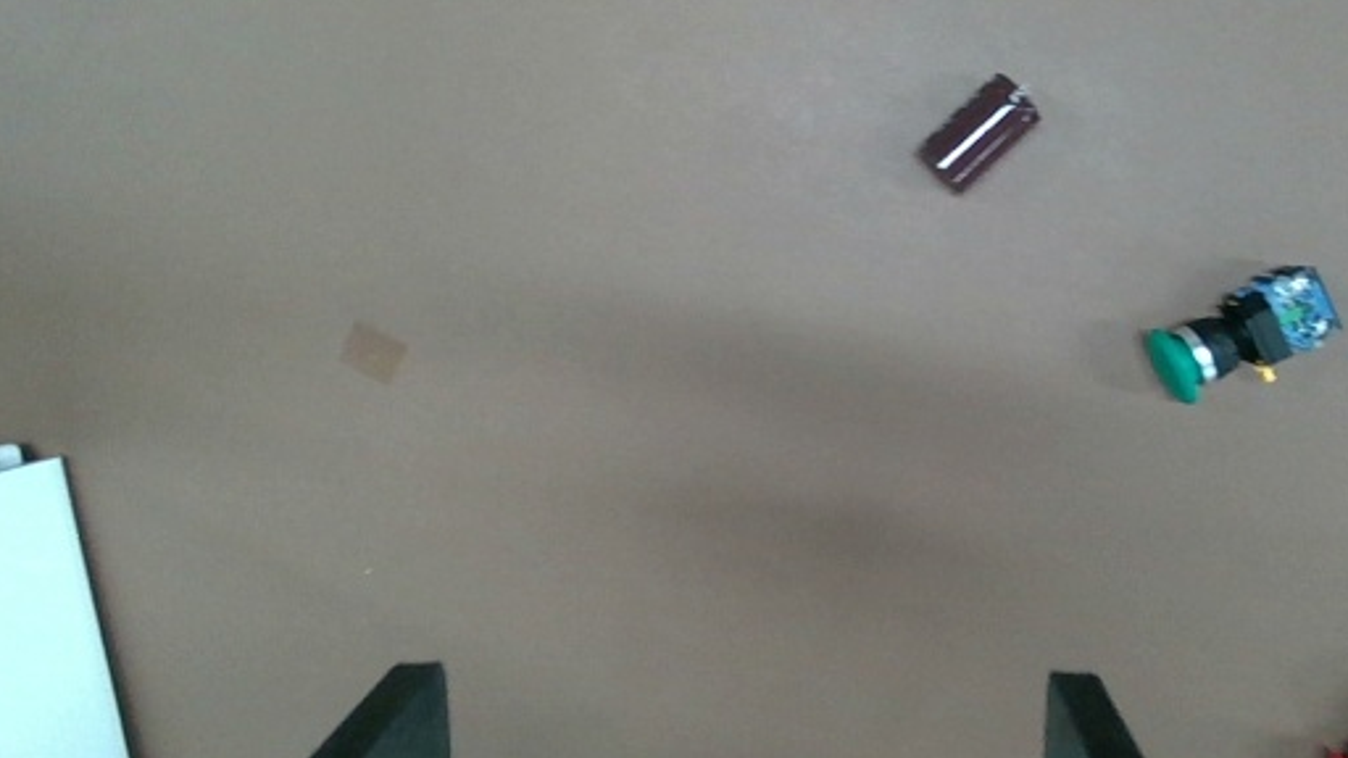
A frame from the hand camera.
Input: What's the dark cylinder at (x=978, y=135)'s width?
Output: 3 cm
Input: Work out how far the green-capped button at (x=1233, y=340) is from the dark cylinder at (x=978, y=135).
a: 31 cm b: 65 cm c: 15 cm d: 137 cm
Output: c
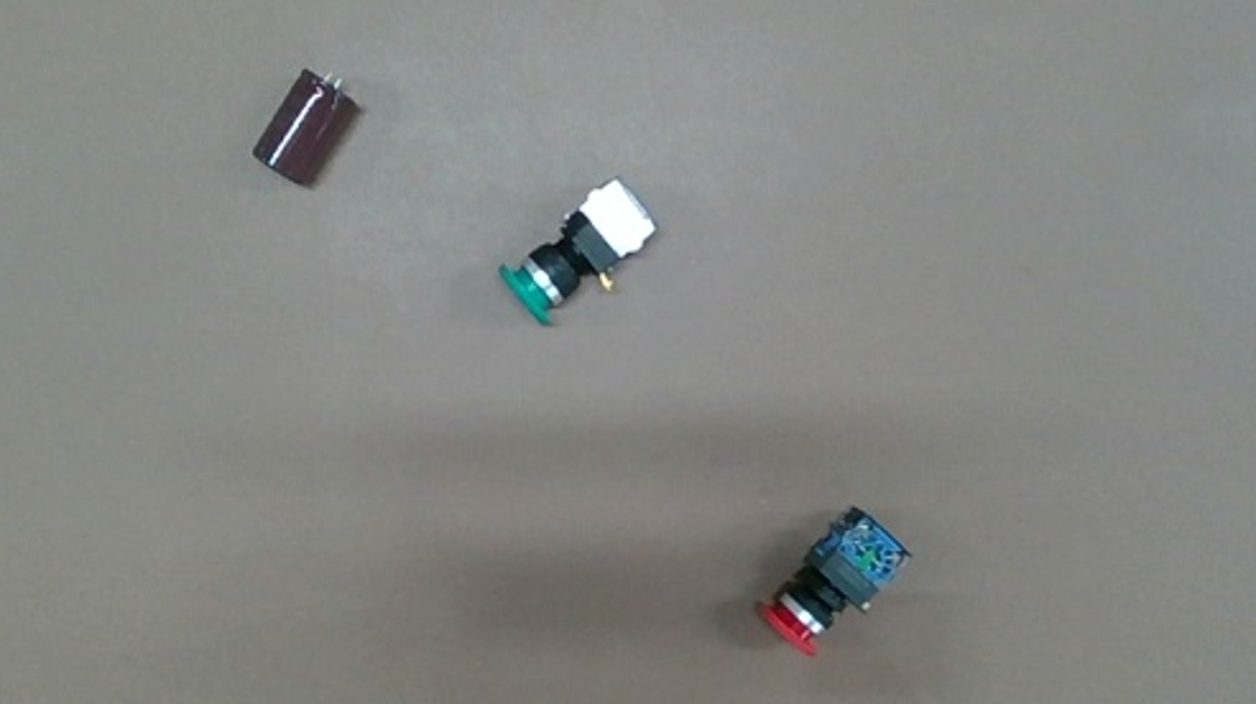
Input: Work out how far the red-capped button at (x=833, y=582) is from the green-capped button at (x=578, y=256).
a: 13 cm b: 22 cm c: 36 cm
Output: b
